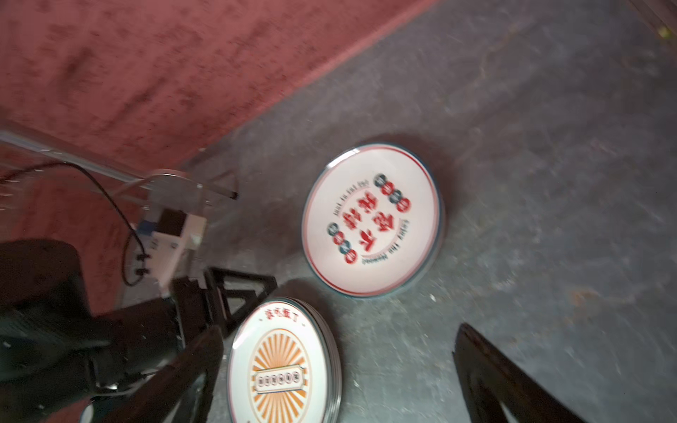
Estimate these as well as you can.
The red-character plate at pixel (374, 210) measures 20 cm across.
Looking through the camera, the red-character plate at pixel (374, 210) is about 33 cm away.
